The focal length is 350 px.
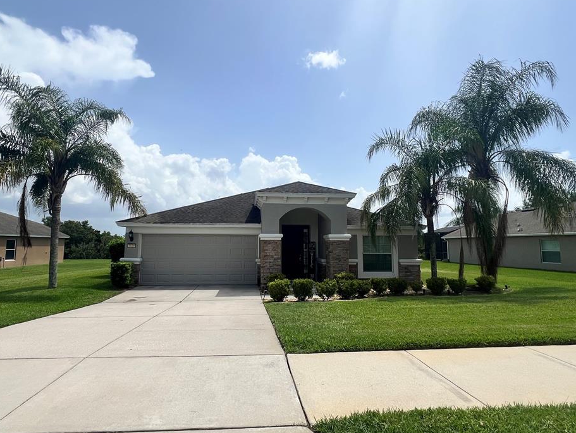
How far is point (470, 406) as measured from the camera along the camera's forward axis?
3.69 meters

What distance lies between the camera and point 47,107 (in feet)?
40.2

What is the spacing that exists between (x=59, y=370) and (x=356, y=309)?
6253mm

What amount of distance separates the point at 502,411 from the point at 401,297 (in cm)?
777

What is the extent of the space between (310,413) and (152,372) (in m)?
2.25

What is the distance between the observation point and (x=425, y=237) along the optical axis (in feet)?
46.2

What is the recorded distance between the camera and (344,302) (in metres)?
9.87

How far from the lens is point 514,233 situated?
24.9 metres

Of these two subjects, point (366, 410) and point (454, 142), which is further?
point (454, 142)

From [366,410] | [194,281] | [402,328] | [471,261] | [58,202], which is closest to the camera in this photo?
[366,410]

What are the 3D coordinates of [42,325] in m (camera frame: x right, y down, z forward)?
(-5.20, 2.31, 7.22)

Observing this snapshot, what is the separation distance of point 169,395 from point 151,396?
20 centimetres

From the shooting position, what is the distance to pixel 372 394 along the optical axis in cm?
398

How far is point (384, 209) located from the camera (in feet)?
42.4

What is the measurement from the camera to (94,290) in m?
12.3

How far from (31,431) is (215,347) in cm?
280

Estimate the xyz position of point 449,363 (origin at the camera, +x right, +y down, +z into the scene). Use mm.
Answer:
(2241, 2043, 4963)

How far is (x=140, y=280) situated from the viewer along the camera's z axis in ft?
47.4

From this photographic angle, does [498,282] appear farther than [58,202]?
Yes

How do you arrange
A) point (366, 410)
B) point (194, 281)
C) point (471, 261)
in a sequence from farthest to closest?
point (471, 261)
point (194, 281)
point (366, 410)

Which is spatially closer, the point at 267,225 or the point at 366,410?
the point at 366,410

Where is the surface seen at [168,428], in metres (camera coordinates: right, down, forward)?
(-1.11, 1.96, 3.21)

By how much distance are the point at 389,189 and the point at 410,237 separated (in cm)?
323
